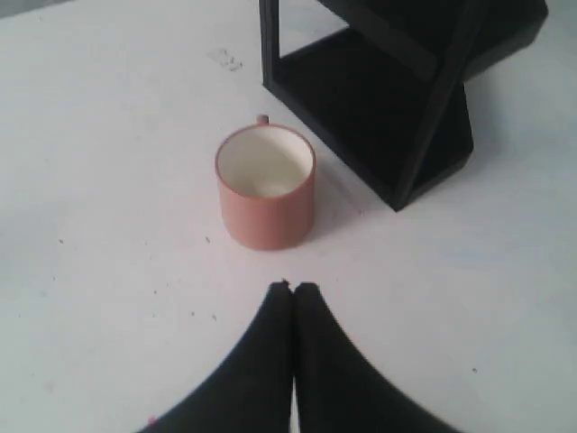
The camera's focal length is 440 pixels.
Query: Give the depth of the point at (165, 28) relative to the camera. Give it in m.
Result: Roughly 0.619 m
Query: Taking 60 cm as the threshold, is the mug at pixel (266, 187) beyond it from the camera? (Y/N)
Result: N
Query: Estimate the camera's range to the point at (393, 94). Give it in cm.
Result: Roughly 52.0 cm
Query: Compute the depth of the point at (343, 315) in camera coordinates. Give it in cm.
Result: Roughly 36.7 cm
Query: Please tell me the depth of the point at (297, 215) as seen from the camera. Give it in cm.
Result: Roughly 36.9 cm
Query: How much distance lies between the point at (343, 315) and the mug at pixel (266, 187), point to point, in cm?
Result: Roughly 14.4 cm
